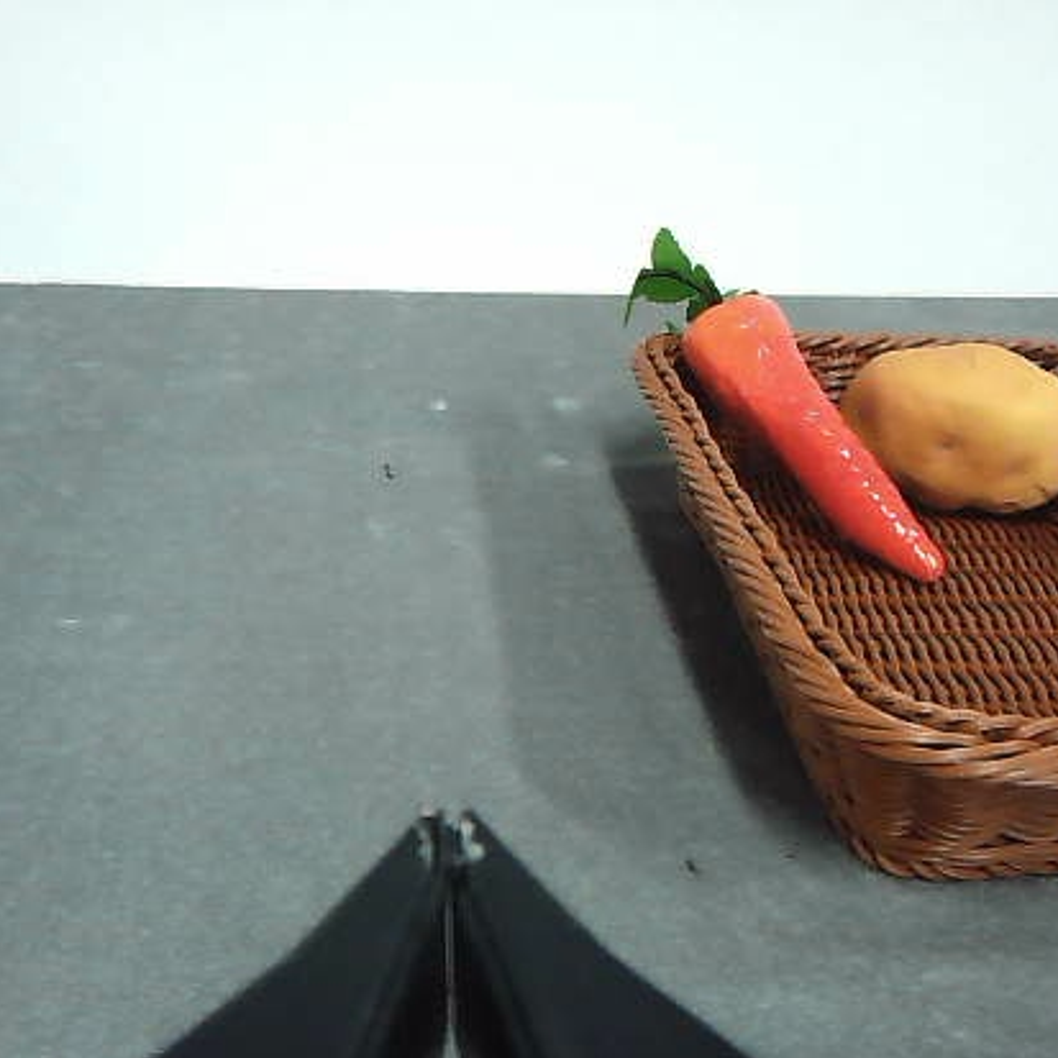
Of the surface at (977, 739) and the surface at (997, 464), the surface at (997, 464) is lower.
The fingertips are five inches off the tabletop.
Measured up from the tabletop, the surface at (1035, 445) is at two inches.
